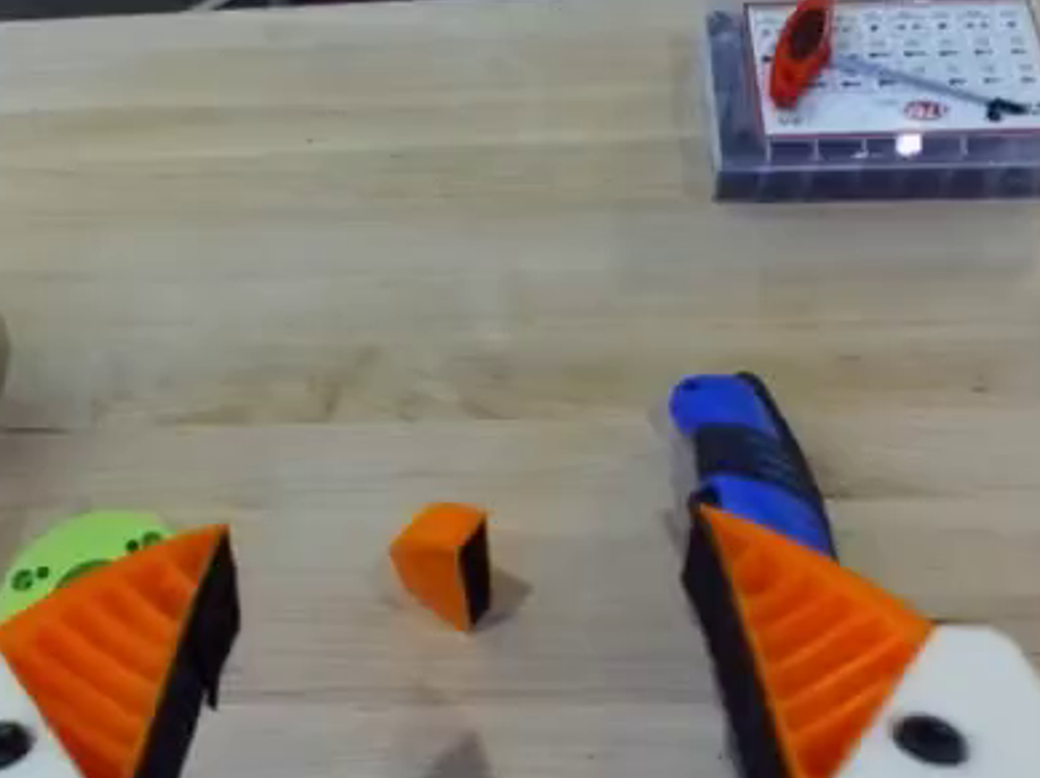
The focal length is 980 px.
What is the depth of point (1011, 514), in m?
0.430
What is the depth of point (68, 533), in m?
0.438
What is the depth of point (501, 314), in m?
0.502
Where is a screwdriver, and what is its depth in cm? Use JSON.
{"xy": [744, 450], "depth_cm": 41.4}
